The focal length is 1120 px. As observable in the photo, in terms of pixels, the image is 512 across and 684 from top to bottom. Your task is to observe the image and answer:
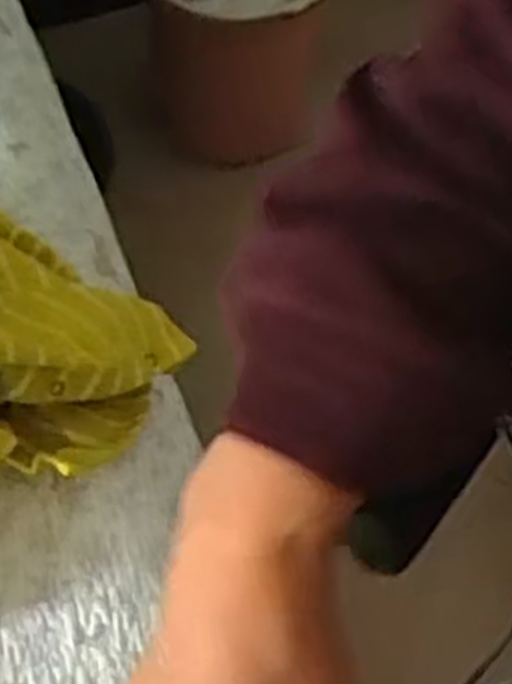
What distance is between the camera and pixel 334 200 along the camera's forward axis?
0.335m

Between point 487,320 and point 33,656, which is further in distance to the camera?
point 33,656

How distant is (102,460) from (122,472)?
1.42 inches

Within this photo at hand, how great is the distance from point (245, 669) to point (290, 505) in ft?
0.161

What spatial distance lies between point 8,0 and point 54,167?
0.618 ft

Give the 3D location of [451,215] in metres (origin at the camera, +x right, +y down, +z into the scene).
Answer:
(0.056, -0.035, 0.329)

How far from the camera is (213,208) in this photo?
1.670 m

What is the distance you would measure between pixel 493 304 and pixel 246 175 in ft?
4.477

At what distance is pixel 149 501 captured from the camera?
713 mm

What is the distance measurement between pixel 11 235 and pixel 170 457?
0.204m

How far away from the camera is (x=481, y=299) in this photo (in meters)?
0.335

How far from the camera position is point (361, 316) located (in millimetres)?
330

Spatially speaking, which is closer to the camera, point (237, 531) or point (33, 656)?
point (237, 531)

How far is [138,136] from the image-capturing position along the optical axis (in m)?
1.611

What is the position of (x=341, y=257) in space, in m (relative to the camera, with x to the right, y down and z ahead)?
(0.025, -0.023, 0.332)

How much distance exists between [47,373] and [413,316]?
391 millimetres

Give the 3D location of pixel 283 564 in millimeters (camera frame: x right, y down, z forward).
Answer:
(8, 65, 319)

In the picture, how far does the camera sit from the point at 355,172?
0.335 meters

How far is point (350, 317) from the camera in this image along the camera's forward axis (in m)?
0.331

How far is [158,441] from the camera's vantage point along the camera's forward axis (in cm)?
75.0
